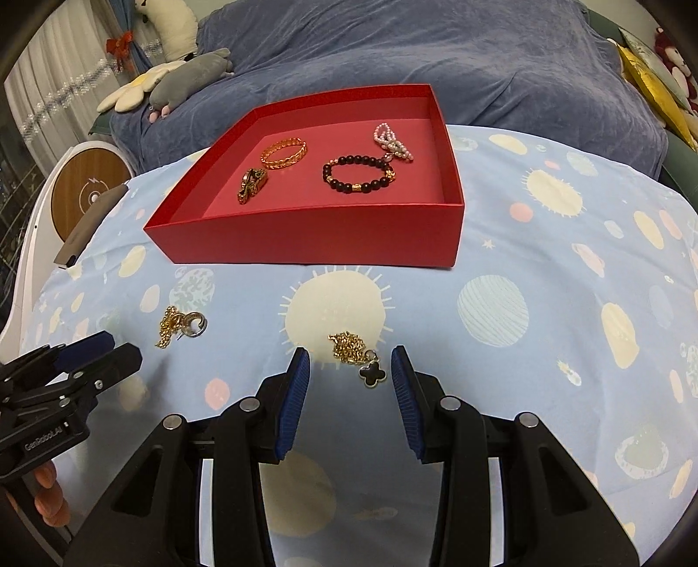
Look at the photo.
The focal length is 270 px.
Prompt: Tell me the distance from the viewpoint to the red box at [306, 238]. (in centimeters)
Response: 15.8 centimeters

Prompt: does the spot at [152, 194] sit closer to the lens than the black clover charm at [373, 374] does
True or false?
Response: False

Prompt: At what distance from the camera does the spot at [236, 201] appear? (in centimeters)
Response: 24.7 centimeters

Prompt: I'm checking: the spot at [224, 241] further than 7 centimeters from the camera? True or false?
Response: True

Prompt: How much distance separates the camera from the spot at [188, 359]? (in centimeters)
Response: 15.5 centimeters

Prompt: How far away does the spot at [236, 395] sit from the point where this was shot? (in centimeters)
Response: 13.7 centimeters

